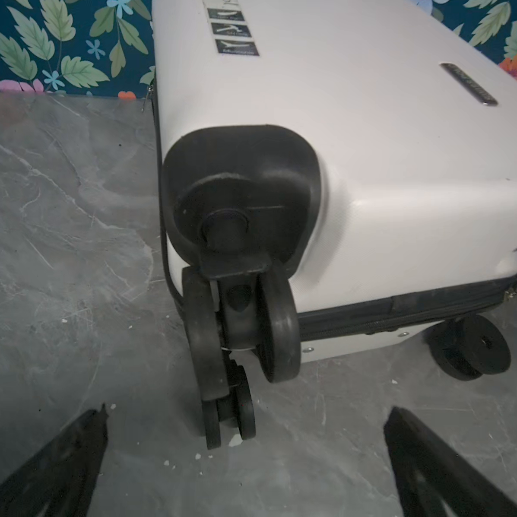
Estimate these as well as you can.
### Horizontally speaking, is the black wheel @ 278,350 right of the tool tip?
yes

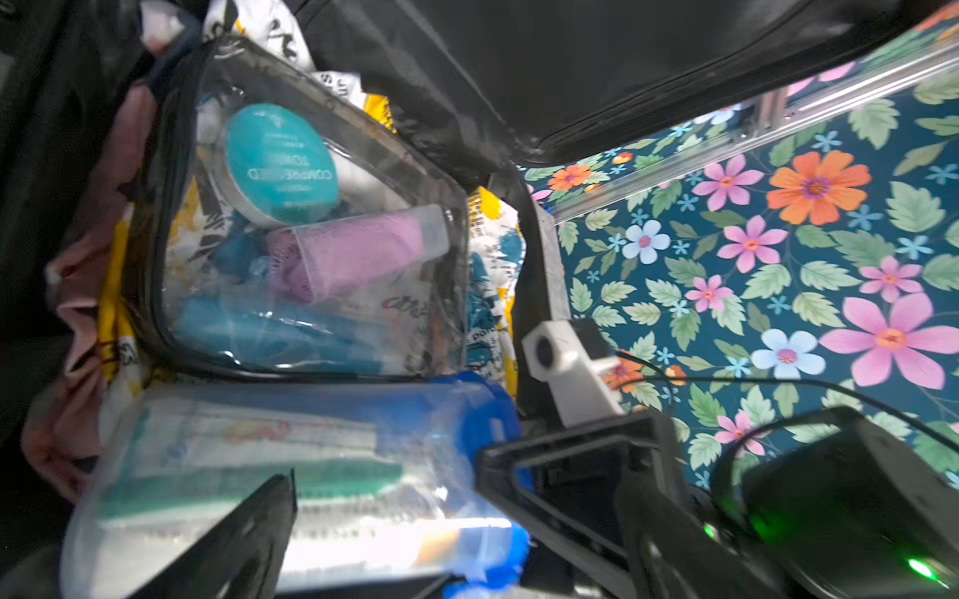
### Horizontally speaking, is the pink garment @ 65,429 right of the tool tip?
no

